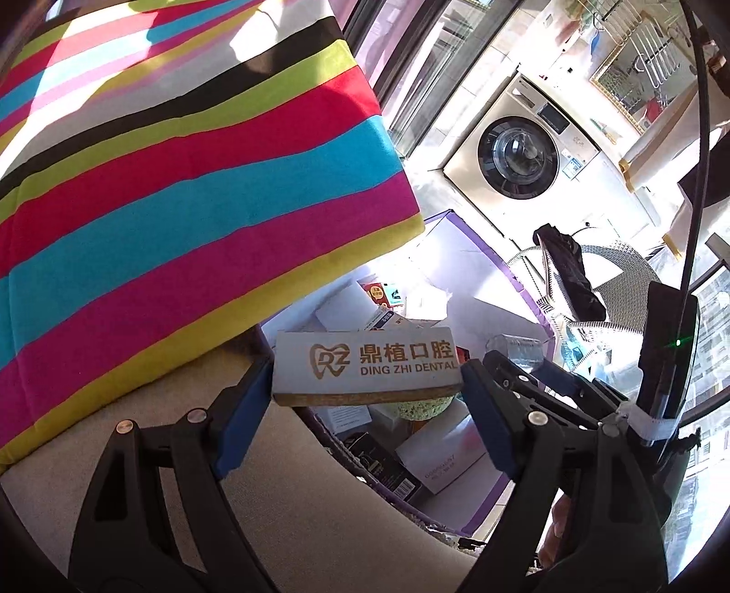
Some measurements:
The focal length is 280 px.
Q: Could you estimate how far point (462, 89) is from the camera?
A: 113.4 cm
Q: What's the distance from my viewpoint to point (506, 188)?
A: 135.6 cm
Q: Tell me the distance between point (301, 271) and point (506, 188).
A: 152.0 cm
